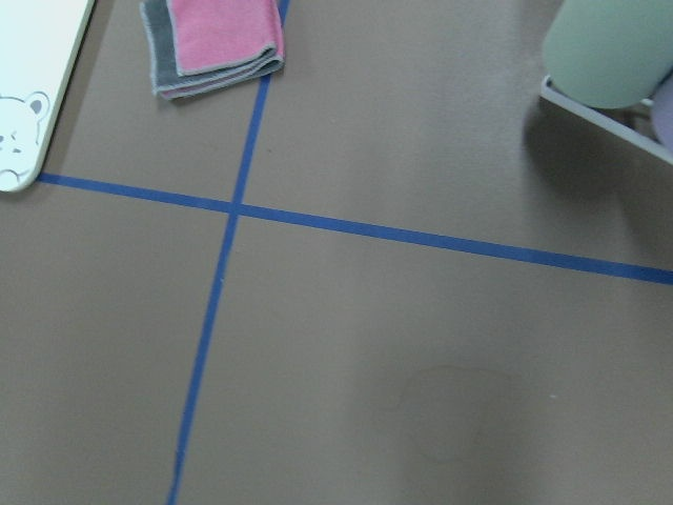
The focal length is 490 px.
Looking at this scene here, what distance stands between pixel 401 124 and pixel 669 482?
1.059ft

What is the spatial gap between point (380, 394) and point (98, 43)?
1.477 ft

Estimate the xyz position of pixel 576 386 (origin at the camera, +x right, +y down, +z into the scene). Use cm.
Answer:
(17.1, 9.7, 34.6)

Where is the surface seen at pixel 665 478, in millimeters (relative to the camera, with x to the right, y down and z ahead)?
(221, 153, 324)

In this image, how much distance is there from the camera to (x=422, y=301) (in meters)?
0.381

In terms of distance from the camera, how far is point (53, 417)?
448 millimetres

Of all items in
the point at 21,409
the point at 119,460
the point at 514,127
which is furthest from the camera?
the point at 21,409

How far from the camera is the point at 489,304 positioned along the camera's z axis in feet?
1.209

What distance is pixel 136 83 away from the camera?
483mm

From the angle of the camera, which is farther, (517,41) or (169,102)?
(169,102)

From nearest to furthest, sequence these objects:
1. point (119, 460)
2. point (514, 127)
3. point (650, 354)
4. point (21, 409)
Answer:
1. point (650, 354)
2. point (514, 127)
3. point (119, 460)
4. point (21, 409)

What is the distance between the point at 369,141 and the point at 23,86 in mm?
386

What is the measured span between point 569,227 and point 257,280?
25.3 centimetres

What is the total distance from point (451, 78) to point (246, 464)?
36.0 cm

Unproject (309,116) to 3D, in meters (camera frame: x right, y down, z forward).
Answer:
(-0.024, -0.119, 0.431)

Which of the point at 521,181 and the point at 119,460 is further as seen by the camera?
the point at 119,460

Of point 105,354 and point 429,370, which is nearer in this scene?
point 429,370

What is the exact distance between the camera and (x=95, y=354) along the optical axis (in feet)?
1.467

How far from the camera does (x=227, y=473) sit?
0.398 metres

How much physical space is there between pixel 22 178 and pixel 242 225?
251 mm

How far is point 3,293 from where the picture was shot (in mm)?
485

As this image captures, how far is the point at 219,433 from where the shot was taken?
1.329 feet

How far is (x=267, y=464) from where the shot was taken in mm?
391
